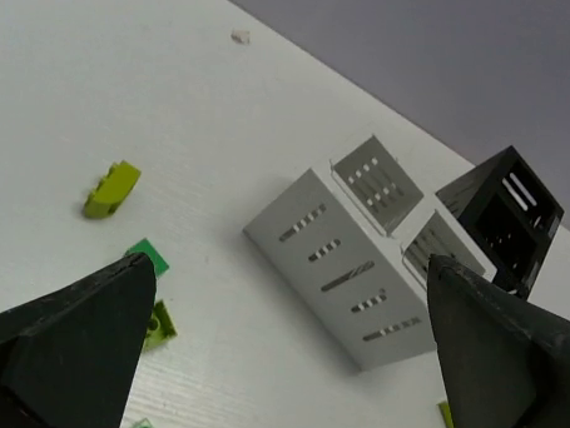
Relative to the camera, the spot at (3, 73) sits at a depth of forty-four centimetres.
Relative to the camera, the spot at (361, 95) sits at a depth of seventy centimetres.
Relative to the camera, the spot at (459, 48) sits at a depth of sixty-two centimetres.
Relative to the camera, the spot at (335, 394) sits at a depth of forty-seven centimetres.
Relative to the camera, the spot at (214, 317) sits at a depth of forty-four centimetres.
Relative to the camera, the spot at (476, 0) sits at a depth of fifty-six centimetres.
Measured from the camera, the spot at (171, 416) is thirty-nine centimetres away.
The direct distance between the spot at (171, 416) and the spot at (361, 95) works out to forty-nine centimetres.
